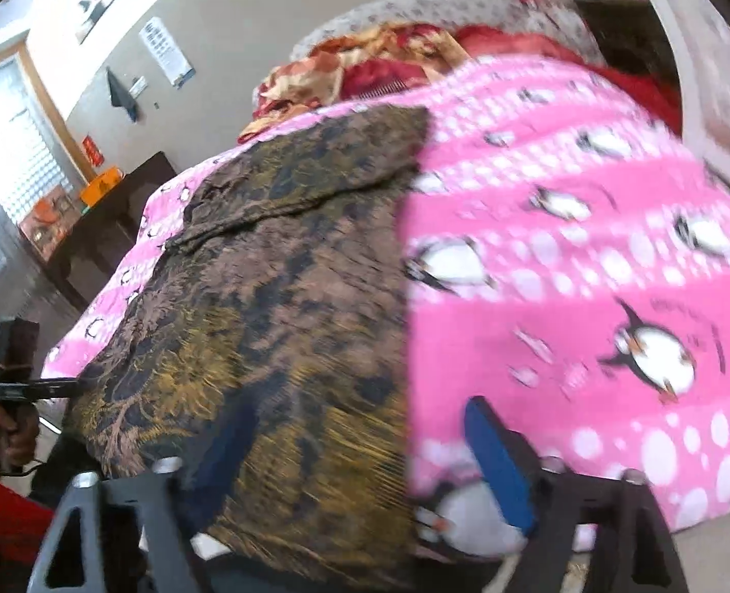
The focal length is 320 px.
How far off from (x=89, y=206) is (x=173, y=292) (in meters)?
1.605

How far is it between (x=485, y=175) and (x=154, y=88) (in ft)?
6.273

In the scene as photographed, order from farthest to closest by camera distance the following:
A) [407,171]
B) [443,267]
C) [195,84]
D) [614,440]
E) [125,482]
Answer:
[195,84]
[407,171]
[443,267]
[614,440]
[125,482]

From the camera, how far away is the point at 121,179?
134.3 centimetres

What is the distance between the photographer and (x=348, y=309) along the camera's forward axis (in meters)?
0.181

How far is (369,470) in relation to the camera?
11.3cm

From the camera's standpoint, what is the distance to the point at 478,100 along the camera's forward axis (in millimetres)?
349

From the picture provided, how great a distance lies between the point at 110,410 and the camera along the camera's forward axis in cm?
19.0

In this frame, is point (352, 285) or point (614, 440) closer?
point (614, 440)

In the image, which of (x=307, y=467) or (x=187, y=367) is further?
(x=187, y=367)

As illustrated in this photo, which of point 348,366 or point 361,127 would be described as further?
point 361,127

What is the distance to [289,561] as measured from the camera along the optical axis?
9.7 centimetres

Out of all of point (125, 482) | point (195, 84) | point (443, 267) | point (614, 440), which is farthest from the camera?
point (195, 84)

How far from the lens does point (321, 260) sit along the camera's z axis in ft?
0.763

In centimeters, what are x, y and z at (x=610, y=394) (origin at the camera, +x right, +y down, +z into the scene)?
(10.6, 3.9, 10.2)

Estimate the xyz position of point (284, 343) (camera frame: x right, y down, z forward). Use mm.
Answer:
(-48, 28, 182)

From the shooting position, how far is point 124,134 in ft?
4.647

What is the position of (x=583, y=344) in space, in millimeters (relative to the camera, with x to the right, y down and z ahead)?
(102, 21, 123)

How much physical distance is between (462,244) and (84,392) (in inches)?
15.53

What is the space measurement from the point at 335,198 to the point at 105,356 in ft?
1.131

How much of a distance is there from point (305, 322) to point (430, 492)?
120mm

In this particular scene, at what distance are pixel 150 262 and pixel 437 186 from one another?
1.635 feet

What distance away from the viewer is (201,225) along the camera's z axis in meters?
0.433
